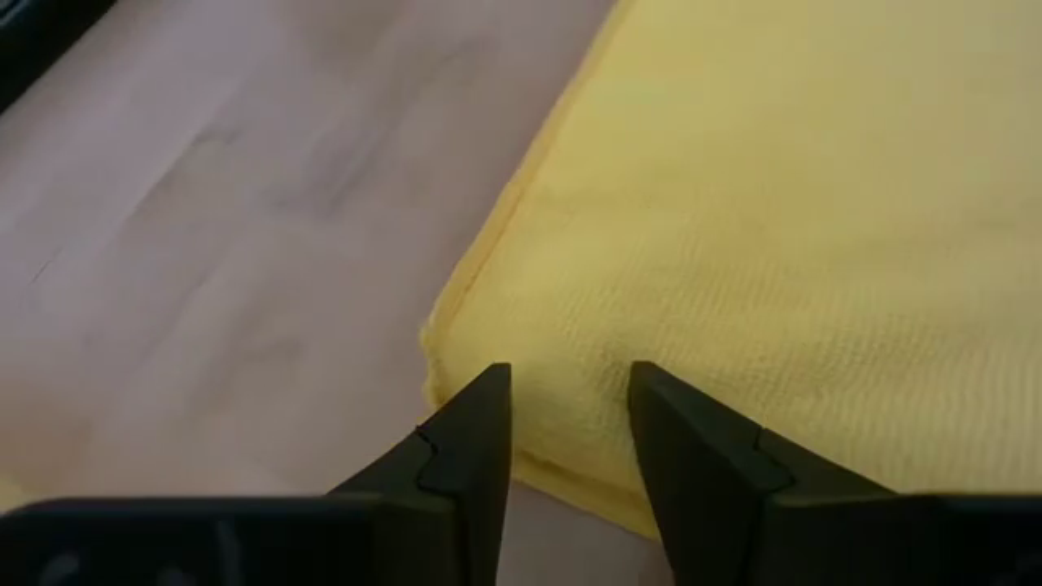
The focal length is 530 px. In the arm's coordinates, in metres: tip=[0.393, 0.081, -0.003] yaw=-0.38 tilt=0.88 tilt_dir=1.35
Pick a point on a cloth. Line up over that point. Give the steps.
Cloth: pixel (766, 227)
Going straight down, the gripper lands at: (574, 391)
Offset right in the picture ≈ 0.046 m
Offset up in the picture ≈ 0.037 m
Picture right, in the arm's axes = (cos(yaw), sin(yaw)) = (cos(-0.38), sin(-0.38)) = (0.929, -0.371)
Picture up, in the arm's axes = (-sin(yaw), cos(yaw)) = (0.371, 0.929)
Move = offset right × picture right + offset up × picture up = 0.046 × (0.929, -0.371) + 0.037 × (0.371, 0.929) = (0.056, 0.017) m
Goal = tip + move = (0.393, 0.081) + (0.056, 0.017) = (0.449, 0.098) m
Length of the move = √(0.056² + 0.017²) = 0.059 m
Lined up before the move (within 0.02 m)? 0.059 ≥ 0.02, so no
